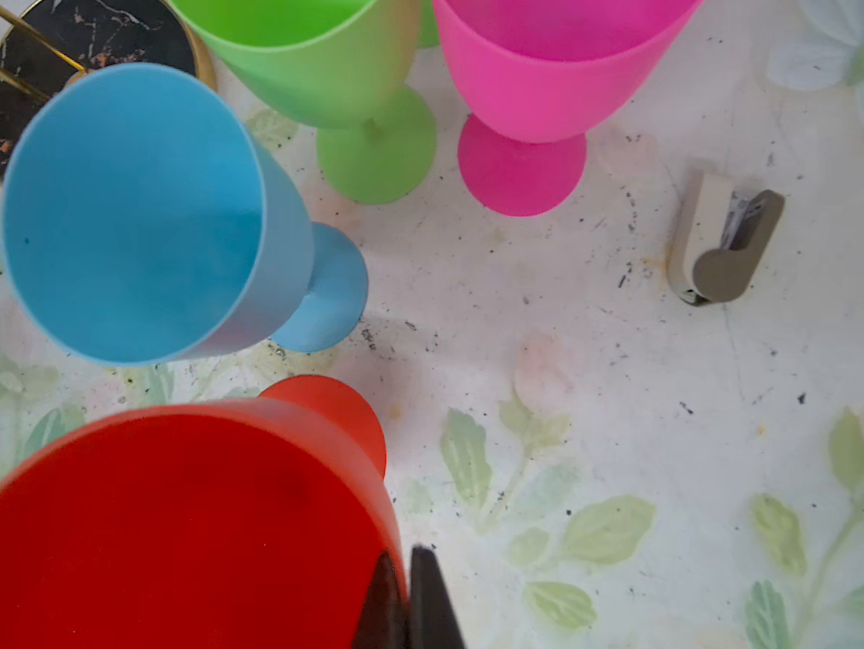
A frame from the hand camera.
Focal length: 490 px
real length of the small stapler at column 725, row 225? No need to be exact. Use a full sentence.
Judging from the image, the small stapler at column 725, row 225 is about 58 millimetres long.
